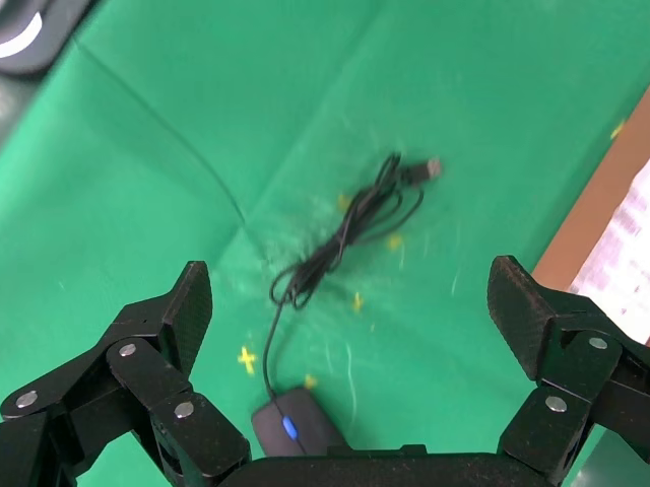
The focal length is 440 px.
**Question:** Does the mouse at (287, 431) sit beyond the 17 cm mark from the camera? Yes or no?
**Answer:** yes

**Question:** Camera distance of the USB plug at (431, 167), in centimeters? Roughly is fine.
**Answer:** Somewhere near 36 cm.

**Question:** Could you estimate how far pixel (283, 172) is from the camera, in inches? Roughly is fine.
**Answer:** The depth is 13 in.

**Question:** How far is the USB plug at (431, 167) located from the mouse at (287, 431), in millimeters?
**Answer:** I'd say 239 mm.

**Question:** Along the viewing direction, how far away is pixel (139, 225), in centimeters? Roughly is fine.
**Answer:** Roughly 31 cm.

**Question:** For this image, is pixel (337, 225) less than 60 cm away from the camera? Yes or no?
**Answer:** yes

